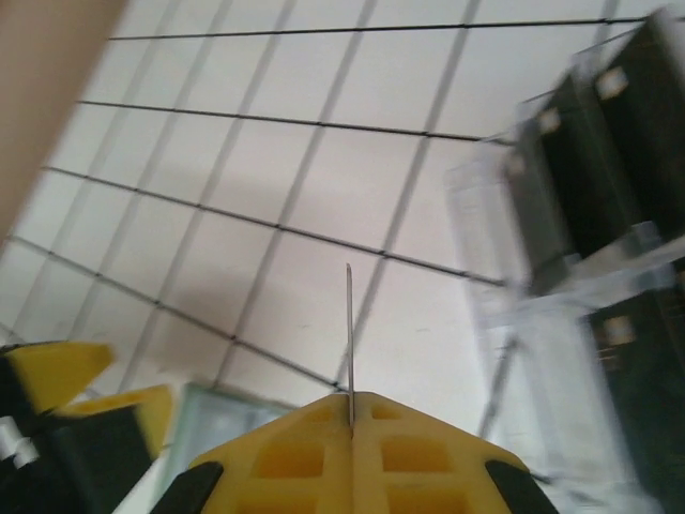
1. The point at (x=596, y=287) nearer to the lens than the point at (x=522, y=303)?
Yes
2. Which of the two, the point at (x=34, y=293) or the point at (x=577, y=49), is further from the camera?
It's the point at (x=34, y=293).
3. Out of the point at (x=377, y=159) and the point at (x=439, y=329), which one is the farther away?
The point at (x=377, y=159), it's more distant.
4. depth from camera for the point at (x=180, y=344)
Roughly is fine.
It's 37 cm away.
5. Let me check the distance from the point at (x=577, y=49) to the point at (x=180, y=344). Roughly is fine.
38 cm or so.
